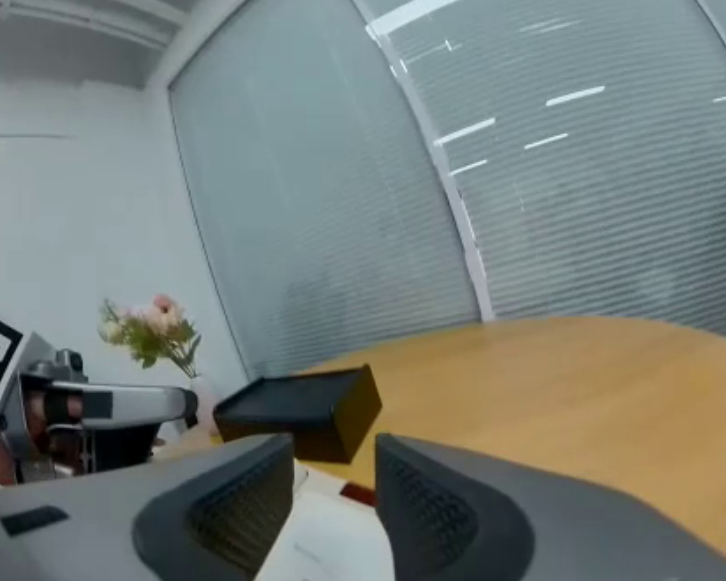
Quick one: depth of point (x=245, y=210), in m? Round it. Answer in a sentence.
Point (x=245, y=210) has a depth from the camera of 1.03 metres.
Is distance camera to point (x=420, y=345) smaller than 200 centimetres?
yes
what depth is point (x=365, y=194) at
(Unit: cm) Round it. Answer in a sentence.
In this image, the depth of point (x=365, y=194) is roughly 83 centimetres.
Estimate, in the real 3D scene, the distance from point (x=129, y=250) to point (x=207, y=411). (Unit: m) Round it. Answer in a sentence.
The direct distance between point (x=129, y=250) and point (x=207, y=411) works out to 1.07 metres.
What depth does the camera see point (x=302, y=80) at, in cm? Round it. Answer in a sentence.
From the lens, point (x=302, y=80) is about 83 centimetres away.
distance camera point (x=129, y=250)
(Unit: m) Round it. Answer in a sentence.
Point (x=129, y=250) is at a depth of 0.98 metres.
